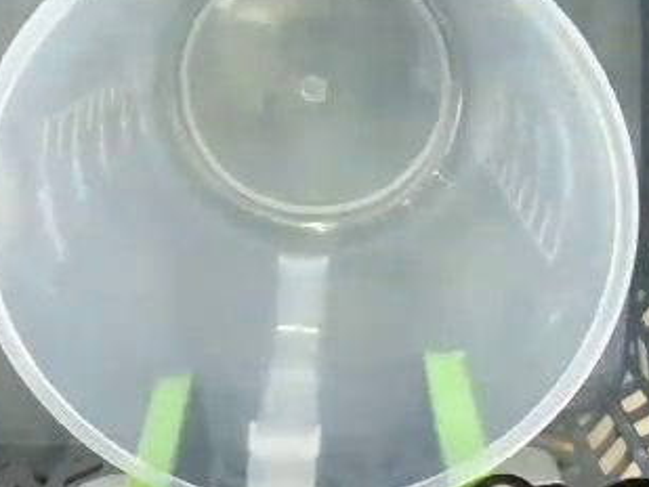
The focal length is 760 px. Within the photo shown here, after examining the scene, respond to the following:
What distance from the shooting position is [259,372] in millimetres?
152

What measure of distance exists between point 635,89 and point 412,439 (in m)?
0.135

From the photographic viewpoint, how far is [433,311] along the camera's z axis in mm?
156

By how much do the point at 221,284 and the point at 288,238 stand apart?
38 mm

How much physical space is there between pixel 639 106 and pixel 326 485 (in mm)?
151

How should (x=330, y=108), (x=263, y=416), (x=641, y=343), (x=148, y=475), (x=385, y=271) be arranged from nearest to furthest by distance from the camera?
(x=148, y=475) < (x=263, y=416) < (x=385, y=271) < (x=330, y=108) < (x=641, y=343)

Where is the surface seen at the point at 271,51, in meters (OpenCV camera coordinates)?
(-0.013, -0.051, 0.197)

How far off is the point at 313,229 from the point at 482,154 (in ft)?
0.193

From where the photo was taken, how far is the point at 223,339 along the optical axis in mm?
157

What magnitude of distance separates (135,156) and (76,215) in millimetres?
36

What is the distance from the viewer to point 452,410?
0.130m

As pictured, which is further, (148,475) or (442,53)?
(442,53)

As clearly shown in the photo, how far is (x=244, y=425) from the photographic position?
0.135 metres

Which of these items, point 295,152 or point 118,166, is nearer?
point 118,166

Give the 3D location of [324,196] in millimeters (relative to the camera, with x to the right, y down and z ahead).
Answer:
(0, -13, 211)

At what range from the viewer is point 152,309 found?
147 mm

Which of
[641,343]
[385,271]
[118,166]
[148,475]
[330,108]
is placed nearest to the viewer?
[148,475]

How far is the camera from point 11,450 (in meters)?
0.250

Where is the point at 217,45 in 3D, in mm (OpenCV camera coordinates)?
(-28, -52, 196)

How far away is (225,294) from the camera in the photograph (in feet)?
0.560

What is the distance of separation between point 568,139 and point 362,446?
0.063m

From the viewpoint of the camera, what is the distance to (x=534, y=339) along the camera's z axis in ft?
0.412

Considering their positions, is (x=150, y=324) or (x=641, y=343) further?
(x=641, y=343)
